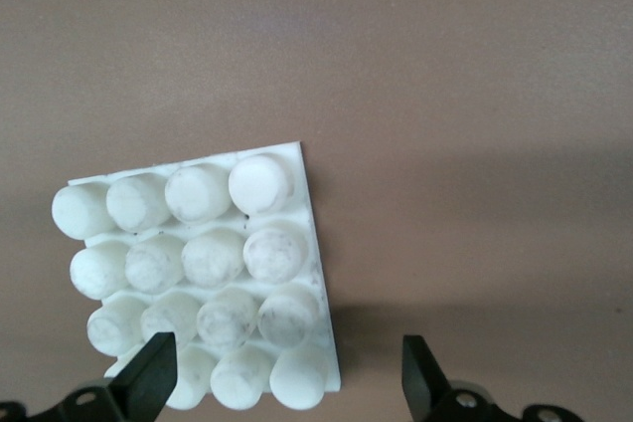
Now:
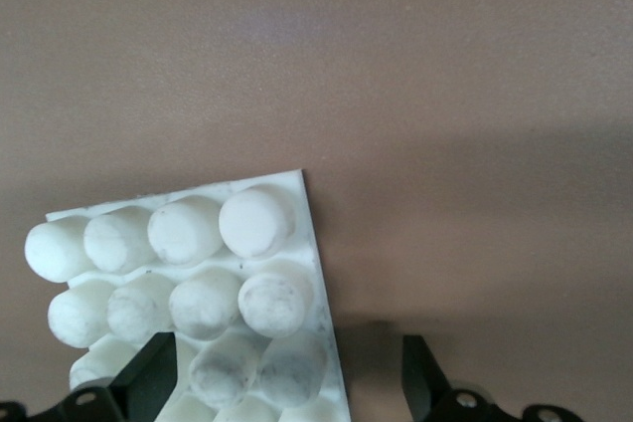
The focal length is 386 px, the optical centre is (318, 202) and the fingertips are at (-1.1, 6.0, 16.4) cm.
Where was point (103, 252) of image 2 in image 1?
[124, 210]
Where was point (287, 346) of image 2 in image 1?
[285, 293]
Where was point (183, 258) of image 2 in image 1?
[196, 214]
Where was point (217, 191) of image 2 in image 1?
[225, 160]
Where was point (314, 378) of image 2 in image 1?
[308, 322]
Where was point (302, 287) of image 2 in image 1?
[299, 241]
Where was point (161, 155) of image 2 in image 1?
[175, 128]
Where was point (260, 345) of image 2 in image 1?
[260, 298]
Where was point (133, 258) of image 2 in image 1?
[151, 216]
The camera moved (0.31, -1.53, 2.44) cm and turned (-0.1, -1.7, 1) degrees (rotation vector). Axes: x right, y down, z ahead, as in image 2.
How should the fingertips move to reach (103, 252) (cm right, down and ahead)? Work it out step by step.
Match in image 1: (124, 210)
Lens distortion: small
Corrected for the turn = (124, 210) rotated by (0.1, 1.7, -1) degrees = (138, 212)
Disparity in y = 212 - 252 = -40 px
Pixels from centre = 212 - 202 = 10 px
Depth = (focal length · move down - pixels from centre · move ahead) / disparity = (386 · (-1.53) - 10 · 2.44) / (-40) = (-590.58 - 24.4) / (-40) = -614.98 / (-40) = 15.4 cm
Right of the camera = (x - centre x) · depth / focal length = (103 - 318) · 15.4 / 386 = -8.6 cm
Down from the camera = (y - centre y) · depth / focal length = (252 - 202) · 15.4 / 386 = 2.0 cm
Offset = (right, down, depth) - fingertips = (-8.6, 2.0, 15.4) - (-1.1, 6.0, 16.4) = (-7.5, -4.0, -1.0) cm
Between the fingers? no
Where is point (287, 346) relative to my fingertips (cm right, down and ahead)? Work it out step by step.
Match in image 1: (285, 293)
Lens distortion: small
Corrected for the turn = (285, 293) rotated by (0.1, 1.7, -1) degrees = (298, 293)
Disparity in y = 293 - 346 = -53 px
Pixels from centre = 293 - 202 = 91 px
Depth = (focal length · move down - pixels from centre · move ahead) / disparity = (386 · (-1.53) - 91 · 2.44) / (-53) = (-590.58 - 222.04) / (-53) = -812.62 / (-53) = 15.3 cm
Right of the camera = (x - centre x) · depth / focal length = (287 - 318) · 15.3 / 386 = -1.2 cm
Down from the camera = (y - centre y) · depth / focal length = (346 - 202) · 15.3 / 386 = 5.7 cm
Offset = (right, down, depth) - fingertips = (-1.2, 5.7, 15.3) - (-1.1, 6.0, 16.4) = (-0.1, -0.3, -1.1) cm
Between the fingers? yes
